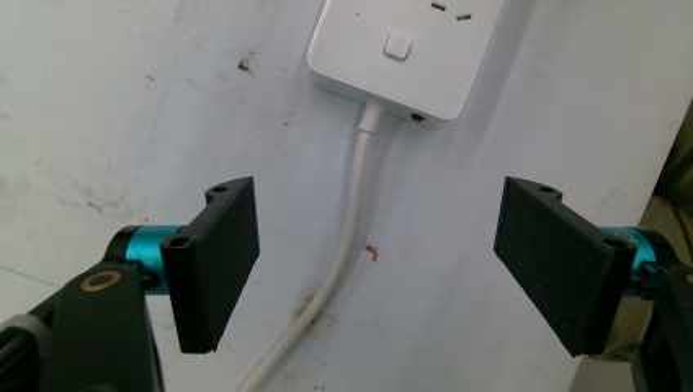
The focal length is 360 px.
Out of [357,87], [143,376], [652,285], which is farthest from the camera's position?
[357,87]

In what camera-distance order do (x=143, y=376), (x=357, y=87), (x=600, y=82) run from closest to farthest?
(x=143, y=376), (x=357, y=87), (x=600, y=82)

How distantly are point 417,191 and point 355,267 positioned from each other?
0.059m

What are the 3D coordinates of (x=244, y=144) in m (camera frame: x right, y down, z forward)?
(-0.062, -0.031, 0.215)

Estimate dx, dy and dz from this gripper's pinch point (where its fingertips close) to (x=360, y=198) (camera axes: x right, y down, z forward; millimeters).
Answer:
(-2, -6, 93)

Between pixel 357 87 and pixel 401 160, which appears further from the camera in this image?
pixel 401 160

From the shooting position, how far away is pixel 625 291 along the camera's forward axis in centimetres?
7.6

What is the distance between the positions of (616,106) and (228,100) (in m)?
0.234

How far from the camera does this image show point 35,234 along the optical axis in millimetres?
219

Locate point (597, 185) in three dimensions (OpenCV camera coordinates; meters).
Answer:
(0.151, -0.007, 0.213)

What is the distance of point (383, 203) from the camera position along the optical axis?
215 millimetres

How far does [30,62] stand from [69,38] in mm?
29

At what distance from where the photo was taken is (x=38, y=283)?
0.724 feet

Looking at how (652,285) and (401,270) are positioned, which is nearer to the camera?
(652,285)

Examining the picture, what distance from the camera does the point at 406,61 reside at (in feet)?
0.598

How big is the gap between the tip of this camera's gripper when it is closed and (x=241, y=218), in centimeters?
4.2

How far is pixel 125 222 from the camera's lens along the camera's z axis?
218 mm

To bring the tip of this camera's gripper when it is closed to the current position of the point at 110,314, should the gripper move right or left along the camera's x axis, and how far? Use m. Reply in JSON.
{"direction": "left", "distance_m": 0.048}

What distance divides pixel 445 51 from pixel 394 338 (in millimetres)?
168

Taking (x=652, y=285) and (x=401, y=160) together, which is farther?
(x=401, y=160)

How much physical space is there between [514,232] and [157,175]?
200 mm

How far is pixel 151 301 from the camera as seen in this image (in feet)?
0.720

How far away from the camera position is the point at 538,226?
0.092 m

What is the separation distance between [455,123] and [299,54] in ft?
0.334

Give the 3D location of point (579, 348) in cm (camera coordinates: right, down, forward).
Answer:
(5.1, 3.4, 7.7)

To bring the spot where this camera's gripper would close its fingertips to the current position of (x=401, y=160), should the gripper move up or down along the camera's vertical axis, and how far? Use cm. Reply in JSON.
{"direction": "up", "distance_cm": 2.9}

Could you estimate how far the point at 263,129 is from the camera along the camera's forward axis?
0.702ft
